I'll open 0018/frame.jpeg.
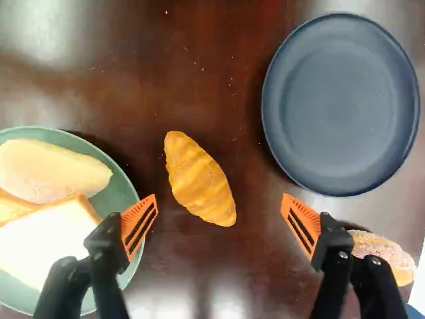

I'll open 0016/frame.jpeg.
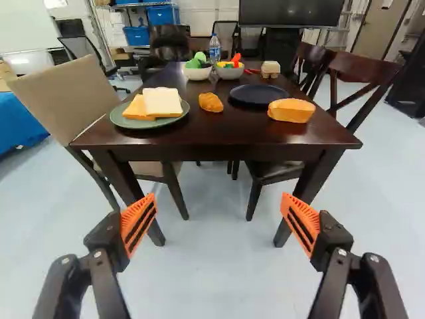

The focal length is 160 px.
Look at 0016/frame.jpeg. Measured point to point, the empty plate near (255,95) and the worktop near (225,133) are 342 mm apart.
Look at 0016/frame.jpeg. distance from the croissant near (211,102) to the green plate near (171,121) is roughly 168 mm
